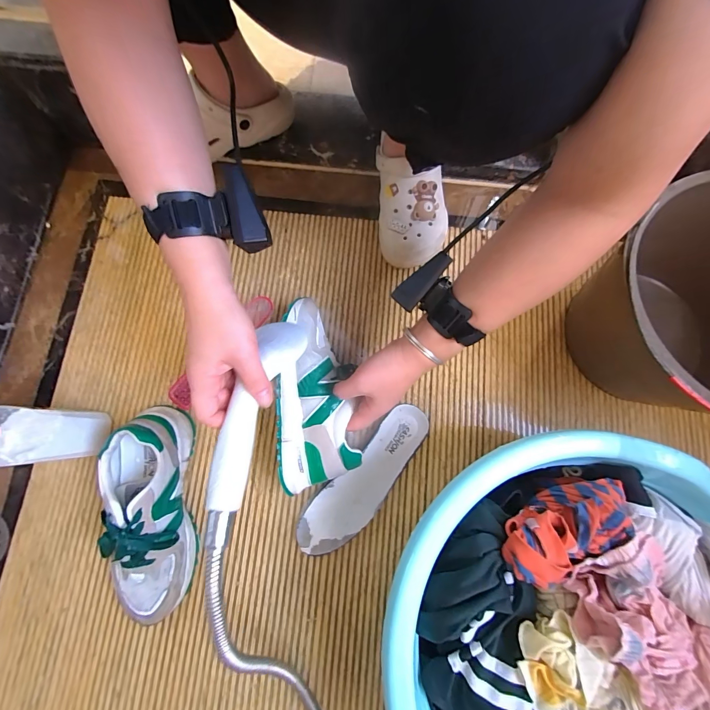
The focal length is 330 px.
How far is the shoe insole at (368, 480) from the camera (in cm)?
45.0
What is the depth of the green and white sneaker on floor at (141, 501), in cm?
39.9
